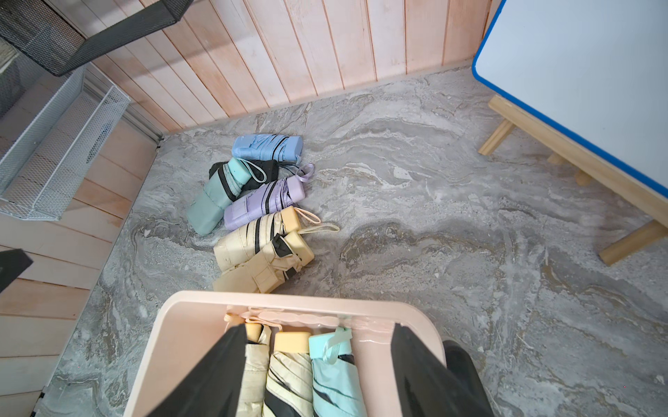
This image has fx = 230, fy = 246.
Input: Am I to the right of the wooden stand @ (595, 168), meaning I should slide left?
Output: no
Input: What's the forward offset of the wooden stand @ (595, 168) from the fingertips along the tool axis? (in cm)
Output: ~16.7 centimetres
